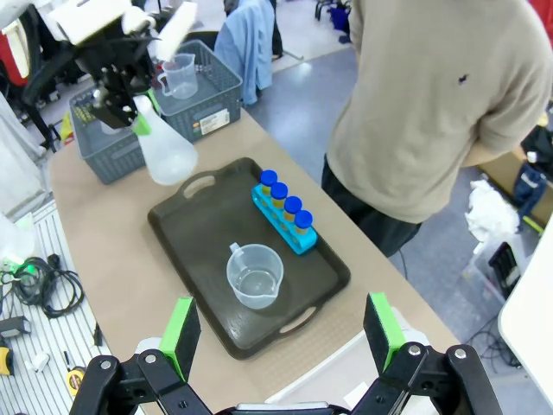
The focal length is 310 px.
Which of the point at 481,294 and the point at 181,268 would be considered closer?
the point at 181,268

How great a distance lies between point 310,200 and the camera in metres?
0.72

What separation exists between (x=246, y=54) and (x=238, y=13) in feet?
0.87

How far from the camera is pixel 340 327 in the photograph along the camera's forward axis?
22.88 inches

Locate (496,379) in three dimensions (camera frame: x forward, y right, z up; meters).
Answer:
(1.233, 1.194, -0.901)

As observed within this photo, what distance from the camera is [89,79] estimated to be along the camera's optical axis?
237.3 centimetres

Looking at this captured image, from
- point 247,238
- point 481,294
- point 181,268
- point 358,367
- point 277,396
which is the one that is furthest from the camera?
point 481,294

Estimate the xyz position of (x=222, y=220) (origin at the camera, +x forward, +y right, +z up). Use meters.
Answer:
(0.692, -0.121, -0.017)

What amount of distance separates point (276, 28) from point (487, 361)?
2.79 m

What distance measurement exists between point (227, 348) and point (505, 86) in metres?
0.65

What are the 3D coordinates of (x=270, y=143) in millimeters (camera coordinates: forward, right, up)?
(812, -16, 182)

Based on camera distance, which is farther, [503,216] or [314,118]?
[314,118]

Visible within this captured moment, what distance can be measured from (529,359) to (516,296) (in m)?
0.17

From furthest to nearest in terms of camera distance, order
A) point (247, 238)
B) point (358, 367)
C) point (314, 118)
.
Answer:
point (314, 118) → point (247, 238) → point (358, 367)

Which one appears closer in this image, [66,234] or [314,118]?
[66,234]

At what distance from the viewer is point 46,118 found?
211.7 centimetres

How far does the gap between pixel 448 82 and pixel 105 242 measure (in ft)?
2.52

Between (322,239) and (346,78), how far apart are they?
86.87 inches

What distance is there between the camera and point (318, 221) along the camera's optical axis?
2.285ft

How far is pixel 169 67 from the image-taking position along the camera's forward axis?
0.83 metres

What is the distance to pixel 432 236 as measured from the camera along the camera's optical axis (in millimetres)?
1689

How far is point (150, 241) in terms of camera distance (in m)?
0.67

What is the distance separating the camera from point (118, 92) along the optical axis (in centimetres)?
31.5
